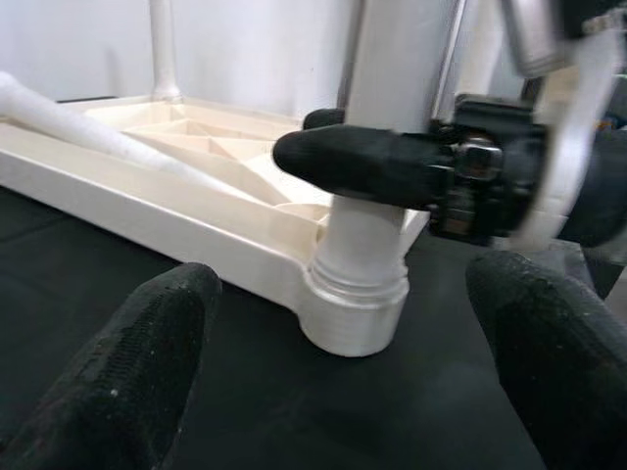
The distance from the camera to the surface at 391,258 exceeds that to the surface at 372,159 by 4.6 cm.
For the surface at 370,240 versus the surface at 77,288, closer to the camera is the surface at 370,240.
The estimated depth of the surface at 275,395 from the camera is 19.1 cm.
The surface at 25,179 lies at roughly 31.3 cm from the camera.
Along the camera's viewing axis, the surface at 168,279 is 8.4 cm out.
